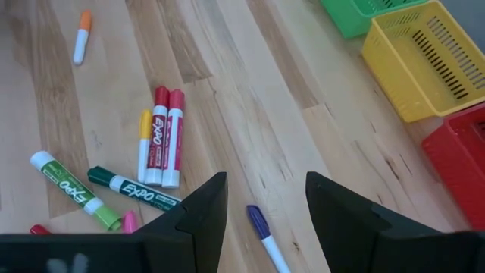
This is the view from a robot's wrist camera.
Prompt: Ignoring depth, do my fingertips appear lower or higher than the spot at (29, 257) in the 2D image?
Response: The fingertips are higher in the 2D image.

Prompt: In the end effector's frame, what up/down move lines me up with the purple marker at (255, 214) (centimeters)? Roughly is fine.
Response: Move the gripper 12 centimeters down.

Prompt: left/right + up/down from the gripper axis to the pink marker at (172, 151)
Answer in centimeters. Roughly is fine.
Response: The alignment correction needed for the pink marker at (172, 151) in the end effector's frame is 9 centimeters to the left and 6 centimeters down.

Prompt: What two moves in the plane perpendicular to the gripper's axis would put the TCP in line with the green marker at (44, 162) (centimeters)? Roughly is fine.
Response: Move the gripper 22 centimeters to the left and 6 centimeters down.

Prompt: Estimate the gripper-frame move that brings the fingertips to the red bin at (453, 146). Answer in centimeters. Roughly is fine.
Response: The fingertips will meet the red bin at (453, 146) after a gripper-frame move of 22 centimeters to the right, 5 centimeters down and 16 centimeters forward.

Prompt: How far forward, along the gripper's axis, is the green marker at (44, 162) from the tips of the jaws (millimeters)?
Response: Around 139 millimeters forward.

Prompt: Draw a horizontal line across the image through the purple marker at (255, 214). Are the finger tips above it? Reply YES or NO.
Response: YES.

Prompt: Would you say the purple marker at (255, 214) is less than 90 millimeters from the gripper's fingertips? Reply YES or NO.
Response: NO

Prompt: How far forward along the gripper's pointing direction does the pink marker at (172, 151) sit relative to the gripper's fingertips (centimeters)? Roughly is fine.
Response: Estimated 16 centimeters.

